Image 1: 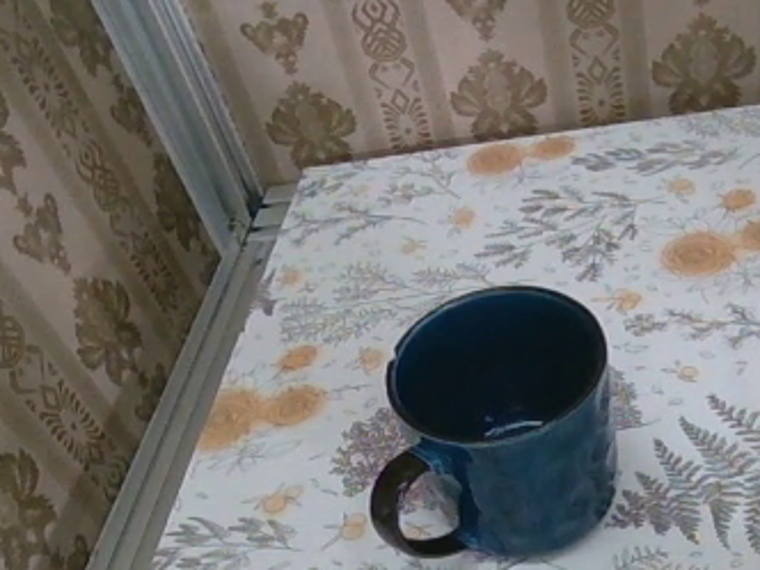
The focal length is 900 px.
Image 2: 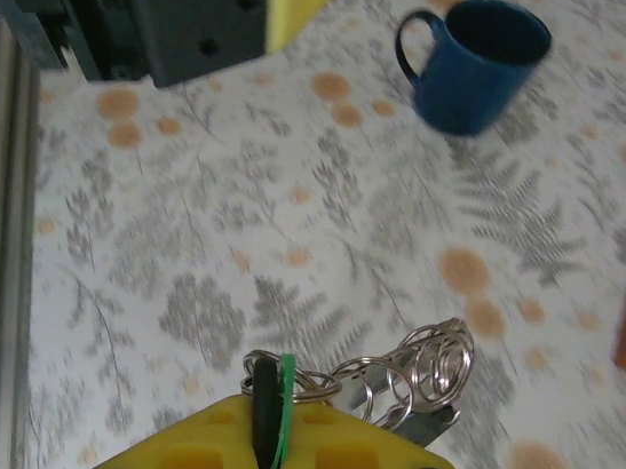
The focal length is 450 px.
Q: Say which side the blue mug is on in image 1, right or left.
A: Right
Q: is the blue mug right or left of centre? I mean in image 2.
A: Right
